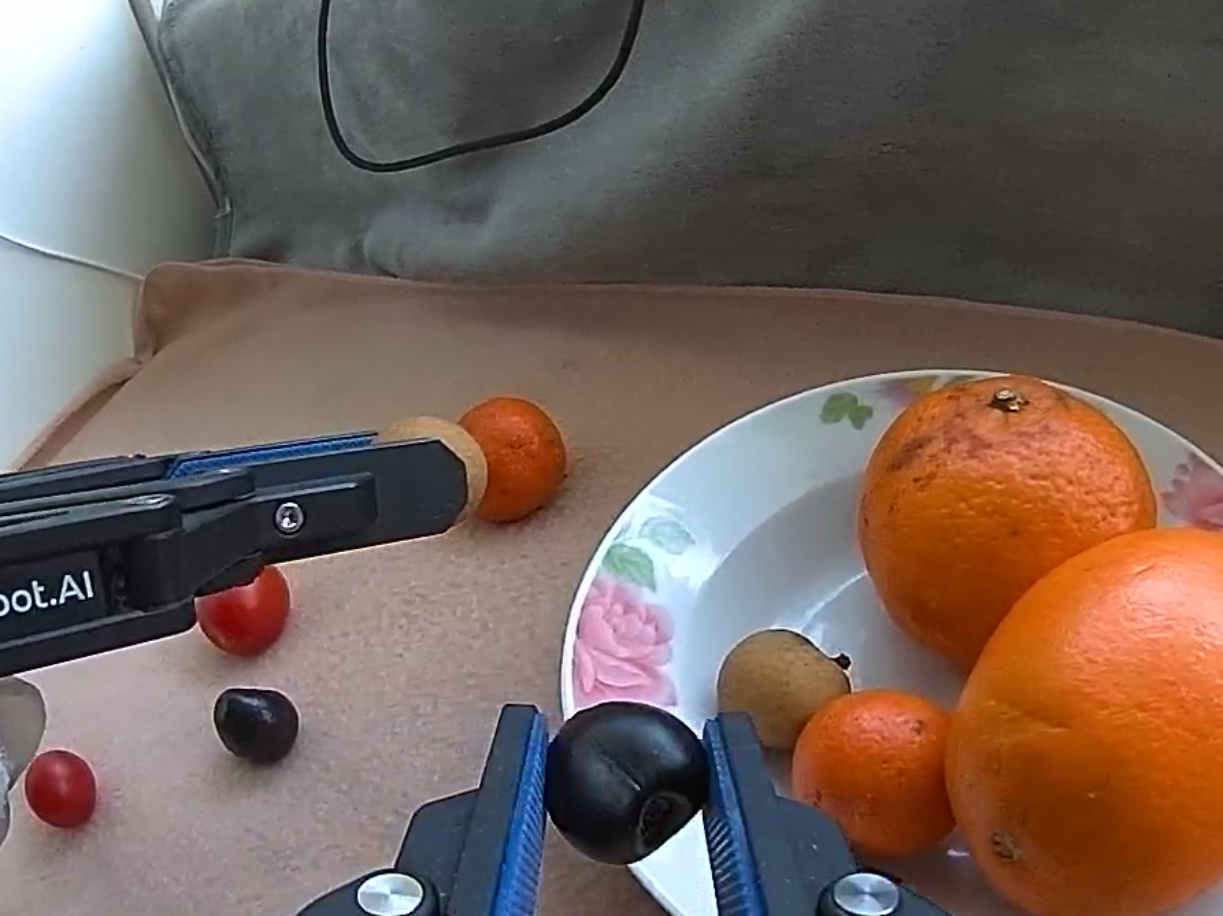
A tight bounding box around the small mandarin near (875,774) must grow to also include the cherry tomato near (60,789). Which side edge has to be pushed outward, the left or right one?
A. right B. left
B.
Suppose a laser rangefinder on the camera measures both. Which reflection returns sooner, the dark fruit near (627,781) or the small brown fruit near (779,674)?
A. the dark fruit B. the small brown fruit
A.
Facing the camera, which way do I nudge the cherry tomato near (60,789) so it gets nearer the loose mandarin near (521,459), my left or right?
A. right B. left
B.
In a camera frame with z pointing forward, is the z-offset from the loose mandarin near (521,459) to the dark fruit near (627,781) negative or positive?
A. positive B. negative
B.
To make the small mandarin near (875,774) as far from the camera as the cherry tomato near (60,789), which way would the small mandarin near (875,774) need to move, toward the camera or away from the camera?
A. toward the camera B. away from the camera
B.
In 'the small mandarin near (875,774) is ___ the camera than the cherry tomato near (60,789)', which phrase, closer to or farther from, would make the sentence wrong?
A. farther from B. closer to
A.
